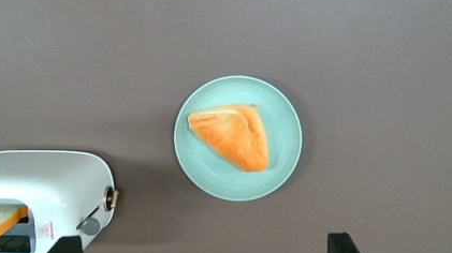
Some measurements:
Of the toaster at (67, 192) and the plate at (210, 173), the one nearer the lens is the toaster.
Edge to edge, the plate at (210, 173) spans 20.0 cm.
